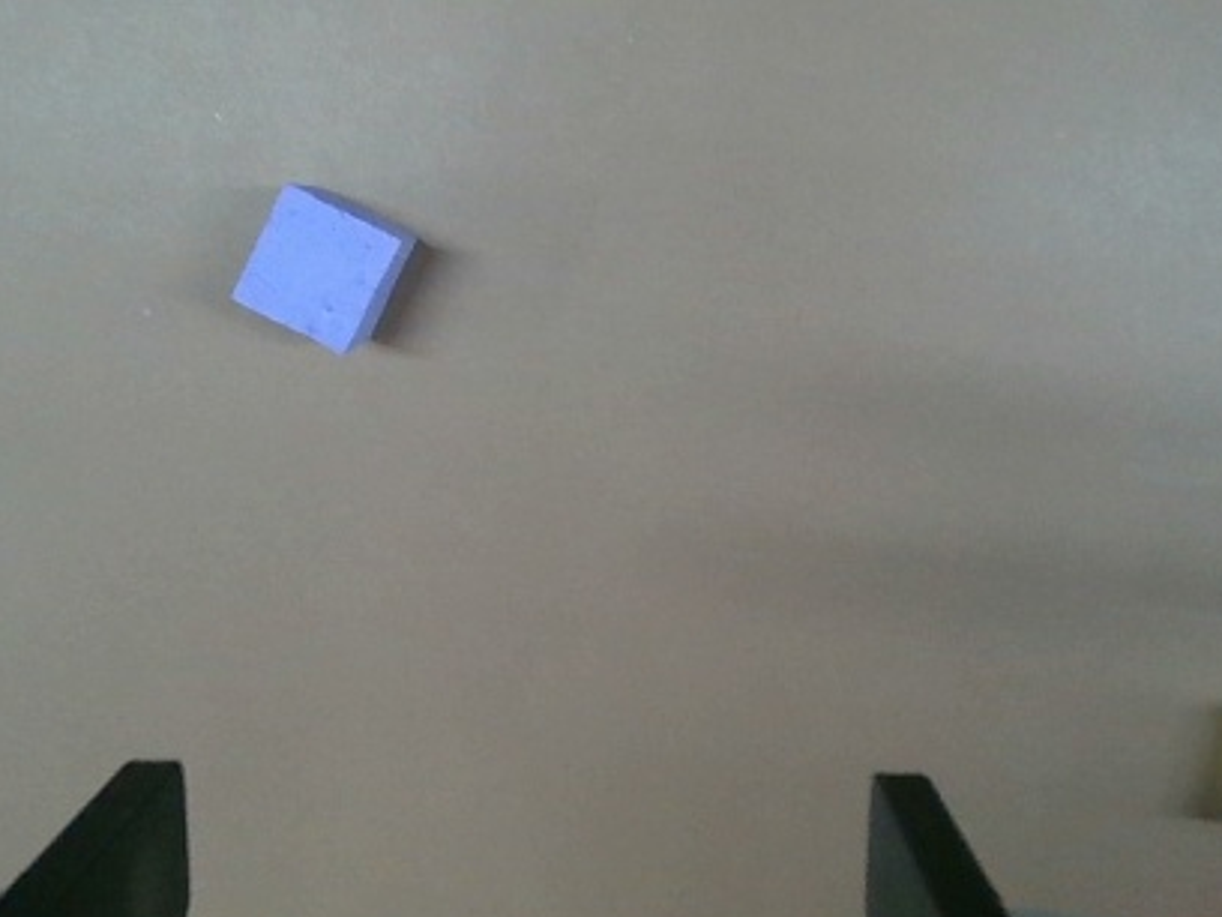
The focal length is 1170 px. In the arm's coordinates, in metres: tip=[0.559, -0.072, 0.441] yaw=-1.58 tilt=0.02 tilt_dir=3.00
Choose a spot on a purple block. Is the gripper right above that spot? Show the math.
Purple block: at (321, 268)
Going straight down, the gripper lands at: (586, 417)
Gap right in the image: about -0.120 m
Gap up in the image: about 0.081 m
Image right, in the arm's axes = (cos(yaw), sin(yaw)) = (cos(-1.58), sin(-1.58)) = (-0.009, -1.000)
Image up, in the arm's axes = (-sin(yaw), cos(yaw)) = (1.000, -0.009)
Move = gap right * image right + gap up * image up = -0.120 * (-0.009, -1.000) + 0.081 * (1.000, -0.009) = (0.082, 0.119) m
New position = tip + move = (0.559, -0.072) + (0.082, 0.119) = (0.641, 0.047) m
Length of the move = sqrt(0.082^2 + 0.119^2) = 0.145 m
Lined up (within 0.02 m)? 0.145 >= 0.02, so no
